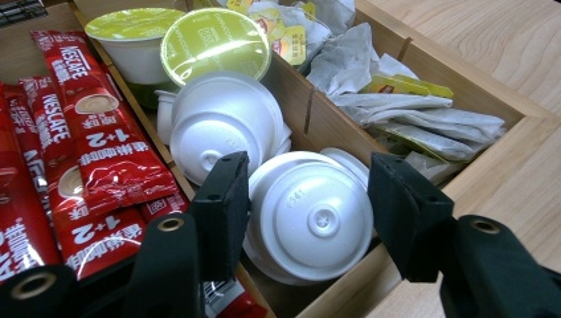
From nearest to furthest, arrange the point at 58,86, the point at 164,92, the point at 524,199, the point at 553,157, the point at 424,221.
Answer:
1. the point at 424,221
2. the point at 58,86
3. the point at 164,92
4. the point at 524,199
5. the point at 553,157

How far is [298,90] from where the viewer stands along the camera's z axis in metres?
0.143

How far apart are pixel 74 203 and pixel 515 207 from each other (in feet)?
0.794

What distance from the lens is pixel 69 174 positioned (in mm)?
103

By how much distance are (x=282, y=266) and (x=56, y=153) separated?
0.320ft

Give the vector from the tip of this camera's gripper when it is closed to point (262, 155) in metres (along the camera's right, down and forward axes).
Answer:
(-0.017, -0.009, 0.005)

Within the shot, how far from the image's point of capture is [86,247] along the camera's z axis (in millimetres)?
86

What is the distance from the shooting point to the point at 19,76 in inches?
6.77

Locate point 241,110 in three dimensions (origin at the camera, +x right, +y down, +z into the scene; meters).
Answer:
(-0.016, -0.020, 0.115)

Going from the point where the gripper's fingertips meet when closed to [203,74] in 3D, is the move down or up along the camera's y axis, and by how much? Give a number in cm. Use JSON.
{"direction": "up", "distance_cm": 4.5}

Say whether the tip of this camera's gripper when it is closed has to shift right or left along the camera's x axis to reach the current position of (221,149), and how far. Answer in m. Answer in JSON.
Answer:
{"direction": "left", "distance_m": 0.032}

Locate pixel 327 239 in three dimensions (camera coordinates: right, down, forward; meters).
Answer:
(0.013, 0.023, 0.081)

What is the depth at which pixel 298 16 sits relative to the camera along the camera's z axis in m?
0.186

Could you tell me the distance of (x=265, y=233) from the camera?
0.268 ft

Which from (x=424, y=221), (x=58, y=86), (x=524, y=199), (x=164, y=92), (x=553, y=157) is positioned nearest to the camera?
(x=424, y=221)

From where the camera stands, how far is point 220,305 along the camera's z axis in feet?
0.272

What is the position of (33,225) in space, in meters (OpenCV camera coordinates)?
(-0.080, 0.021, 0.092)

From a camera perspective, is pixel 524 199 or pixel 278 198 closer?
pixel 278 198

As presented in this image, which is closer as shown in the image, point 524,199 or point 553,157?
point 524,199

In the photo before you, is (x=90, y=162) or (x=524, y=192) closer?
(x=90, y=162)

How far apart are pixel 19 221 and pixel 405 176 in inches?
4.67

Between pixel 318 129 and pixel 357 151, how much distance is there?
26 millimetres

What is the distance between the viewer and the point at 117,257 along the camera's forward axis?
85 mm

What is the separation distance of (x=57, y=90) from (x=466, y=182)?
17.5cm

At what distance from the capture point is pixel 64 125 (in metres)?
0.120

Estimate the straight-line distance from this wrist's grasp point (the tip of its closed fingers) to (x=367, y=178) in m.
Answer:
0.026

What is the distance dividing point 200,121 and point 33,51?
0.139 m
